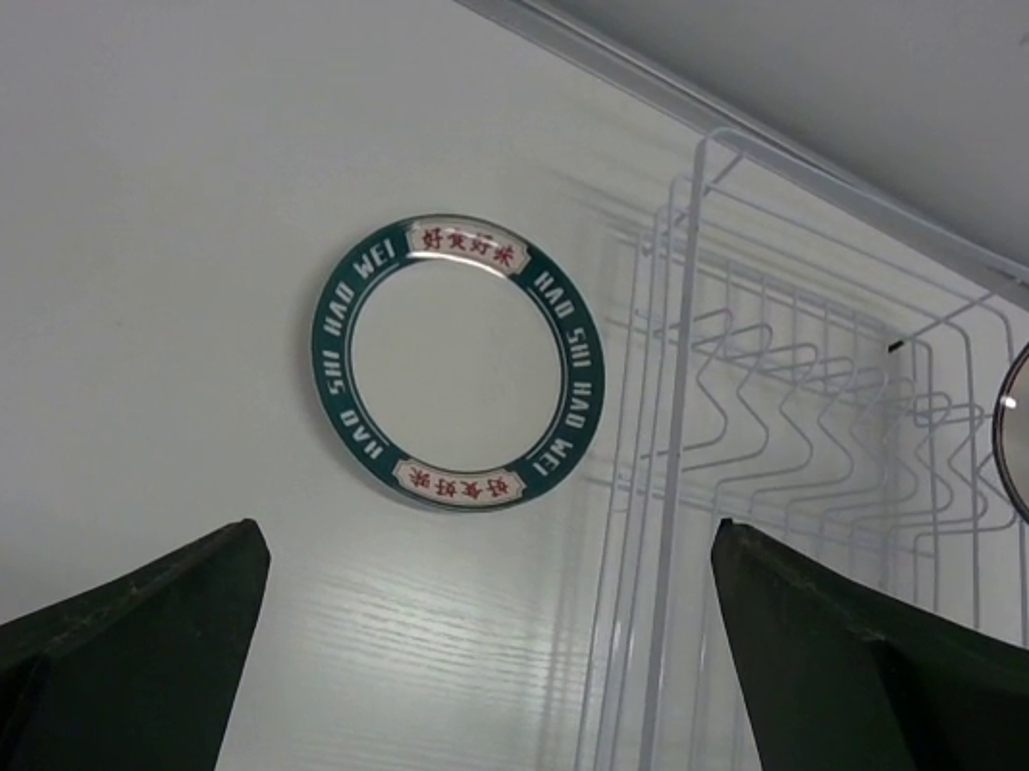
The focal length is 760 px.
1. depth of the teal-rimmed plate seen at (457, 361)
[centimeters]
45.0
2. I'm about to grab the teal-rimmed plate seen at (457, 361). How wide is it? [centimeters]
17.9
